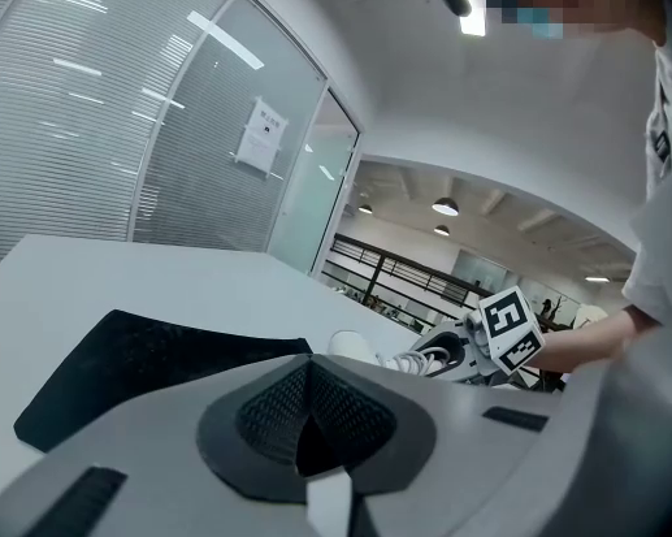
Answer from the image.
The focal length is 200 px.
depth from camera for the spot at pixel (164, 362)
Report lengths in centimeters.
Roughly 18.3 cm.
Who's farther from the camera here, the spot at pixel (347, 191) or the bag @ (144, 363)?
Probably the spot at pixel (347, 191).
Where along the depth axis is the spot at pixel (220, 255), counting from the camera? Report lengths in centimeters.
The spot at pixel (220, 255) sits about 68.6 cm away.
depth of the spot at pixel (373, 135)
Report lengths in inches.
It's roughly 89.7 in from the lens.
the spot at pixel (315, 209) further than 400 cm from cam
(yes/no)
no
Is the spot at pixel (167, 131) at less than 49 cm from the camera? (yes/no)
no
